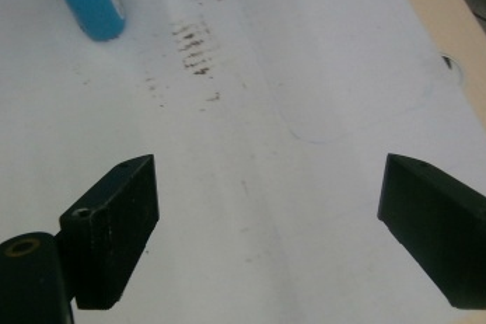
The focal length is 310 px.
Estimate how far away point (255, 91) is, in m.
0.32
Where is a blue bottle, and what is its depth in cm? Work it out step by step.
Position in the image: (93, 2)
Edge pixels: (73, 14), (123, 14)
Size in the image = 123 - 73 = 50 px
Physical size ≈ 4.8 cm
Distance from the camera = focal length · physical size / size in the image = 310 · 4.8 / 50 = 29.8 cm
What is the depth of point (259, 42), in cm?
33.4
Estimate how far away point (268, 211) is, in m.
0.29
